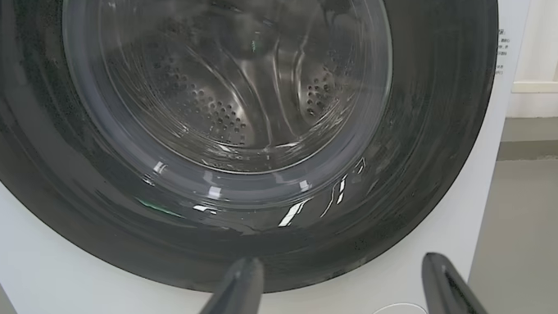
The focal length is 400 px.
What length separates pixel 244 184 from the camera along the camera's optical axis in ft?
1.607

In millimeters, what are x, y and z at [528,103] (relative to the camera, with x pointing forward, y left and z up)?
(1463, -975, 217)

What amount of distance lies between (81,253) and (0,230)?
0.261ft

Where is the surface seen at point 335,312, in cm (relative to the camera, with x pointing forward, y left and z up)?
(54.3, -7.7, -21.8)

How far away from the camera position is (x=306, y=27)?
1.374ft

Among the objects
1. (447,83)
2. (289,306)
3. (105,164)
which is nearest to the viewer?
(447,83)

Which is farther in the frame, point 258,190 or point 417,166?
point 258,190

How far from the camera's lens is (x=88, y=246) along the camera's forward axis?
443 mm

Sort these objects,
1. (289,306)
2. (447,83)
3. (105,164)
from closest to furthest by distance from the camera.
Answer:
(447,83) < (105,164) < (289,306)

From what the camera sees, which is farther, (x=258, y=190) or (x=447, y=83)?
(x=258, y=190)

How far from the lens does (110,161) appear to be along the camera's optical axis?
1.428 ft

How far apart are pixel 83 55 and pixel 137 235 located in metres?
0.179

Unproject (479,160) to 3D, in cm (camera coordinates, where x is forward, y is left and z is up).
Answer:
(45.3, -23.9, -0.3)

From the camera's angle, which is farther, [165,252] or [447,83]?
[165,252]

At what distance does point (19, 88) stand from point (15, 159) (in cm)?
6.5

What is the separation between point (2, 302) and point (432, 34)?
877 mm

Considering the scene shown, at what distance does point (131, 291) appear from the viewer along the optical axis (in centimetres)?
50.4

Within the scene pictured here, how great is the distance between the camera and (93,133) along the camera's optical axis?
428 mm

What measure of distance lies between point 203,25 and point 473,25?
0.257m

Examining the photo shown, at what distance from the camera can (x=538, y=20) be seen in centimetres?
124.4

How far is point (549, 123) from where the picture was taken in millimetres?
1419

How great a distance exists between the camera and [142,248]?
44.5cm

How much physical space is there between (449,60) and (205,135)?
27.4cm
